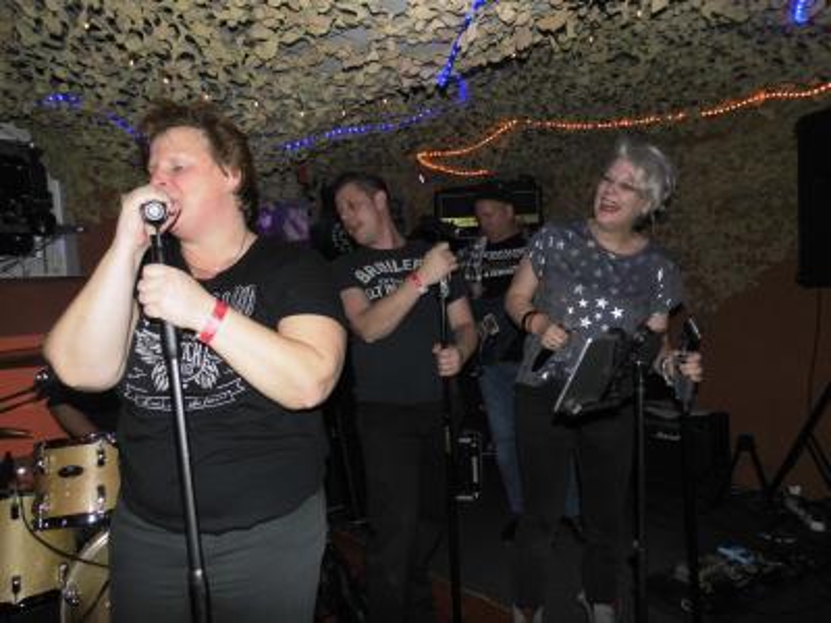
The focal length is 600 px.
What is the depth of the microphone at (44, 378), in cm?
210.0
